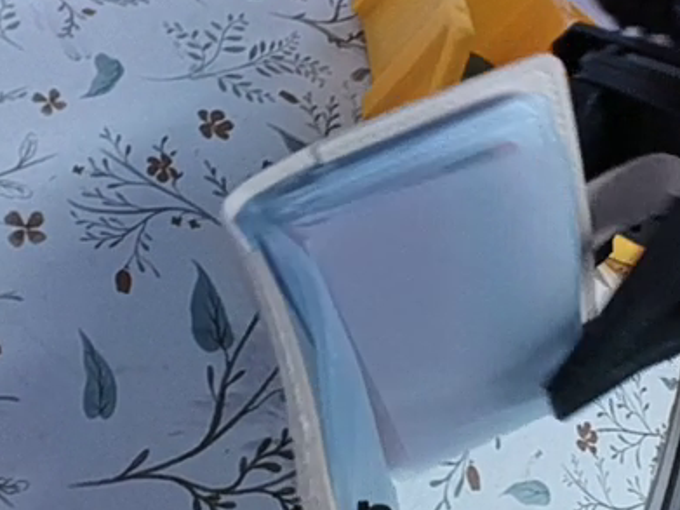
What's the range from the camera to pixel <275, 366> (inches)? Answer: Close to 7.7 inches.
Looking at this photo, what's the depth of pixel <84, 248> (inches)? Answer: The camera is 7.0 inches from pixel <84, 248>.
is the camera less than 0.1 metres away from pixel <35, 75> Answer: nope
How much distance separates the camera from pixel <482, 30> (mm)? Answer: Approximately 370 millimetres.
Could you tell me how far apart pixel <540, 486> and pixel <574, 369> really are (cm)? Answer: 13.9 centimetres or so.
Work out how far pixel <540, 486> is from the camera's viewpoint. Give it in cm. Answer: I'd estimate 23.4 centimetres.
